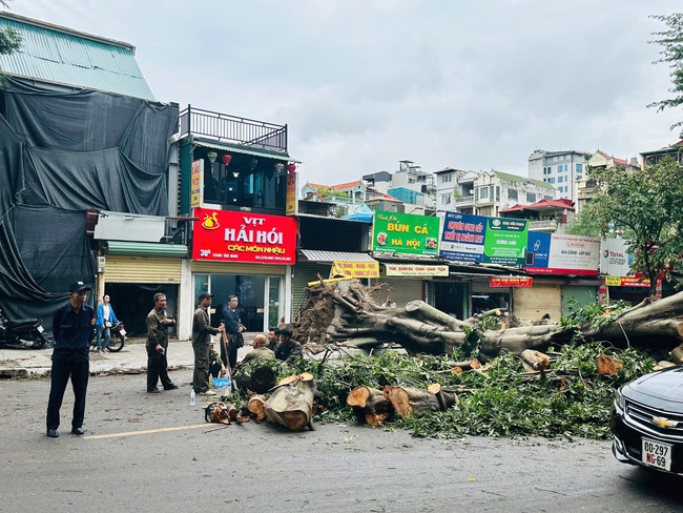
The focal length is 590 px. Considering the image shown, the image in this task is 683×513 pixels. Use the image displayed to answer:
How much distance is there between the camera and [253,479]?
525 cm

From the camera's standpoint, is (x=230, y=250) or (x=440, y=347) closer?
(x=440, y=347)

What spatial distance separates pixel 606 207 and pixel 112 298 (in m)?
20.3

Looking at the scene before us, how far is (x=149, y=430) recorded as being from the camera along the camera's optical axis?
23.8 ft

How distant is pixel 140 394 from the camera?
9922 mm

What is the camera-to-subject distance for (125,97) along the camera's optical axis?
1895cm

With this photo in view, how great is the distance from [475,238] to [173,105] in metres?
13.9

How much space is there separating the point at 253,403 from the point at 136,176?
13392mm

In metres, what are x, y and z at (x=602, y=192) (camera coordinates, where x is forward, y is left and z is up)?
(26.48, -11.65, 2.84)

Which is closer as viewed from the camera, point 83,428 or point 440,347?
point 83,428

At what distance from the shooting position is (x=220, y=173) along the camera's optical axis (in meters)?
21.9

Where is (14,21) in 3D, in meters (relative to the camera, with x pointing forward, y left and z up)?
(19.66, 10.84, 7.78)

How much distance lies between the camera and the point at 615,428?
17.4 ft

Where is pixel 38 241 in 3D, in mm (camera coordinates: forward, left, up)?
(17031, 8697, 437)

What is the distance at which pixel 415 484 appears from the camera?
5215 mm

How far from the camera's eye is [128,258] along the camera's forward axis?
18.4 meters

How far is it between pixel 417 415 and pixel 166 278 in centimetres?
1344

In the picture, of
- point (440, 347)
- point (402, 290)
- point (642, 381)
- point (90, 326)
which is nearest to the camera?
point (642, 381)

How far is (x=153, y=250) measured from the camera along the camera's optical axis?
1852cm

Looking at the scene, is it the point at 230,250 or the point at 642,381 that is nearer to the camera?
the point at 642,381

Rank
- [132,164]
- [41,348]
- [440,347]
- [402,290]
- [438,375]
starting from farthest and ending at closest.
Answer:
[402,290] > [132,164] > [41,348] > [440,347] > [438,375]

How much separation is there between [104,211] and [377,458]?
47.9 ft

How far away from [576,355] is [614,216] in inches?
739
